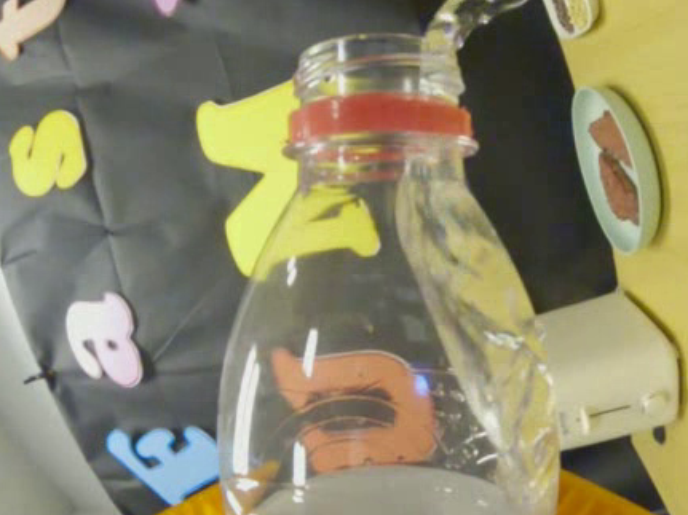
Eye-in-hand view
Locate the white box and estimate the distance from the camera (meters). It may not be in the frame, in which case answer "not visible".

[607, 364], 0.47m

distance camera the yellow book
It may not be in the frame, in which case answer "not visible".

not visible

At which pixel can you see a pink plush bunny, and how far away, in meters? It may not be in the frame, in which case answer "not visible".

not visible

farther from camera: the spot at pixel [179, 381] or the spot at pixel [616, 365]?

The spot at pixel [179, 381]

What's the range from the camera to the spot at pixel [201, 302]?

1.00m

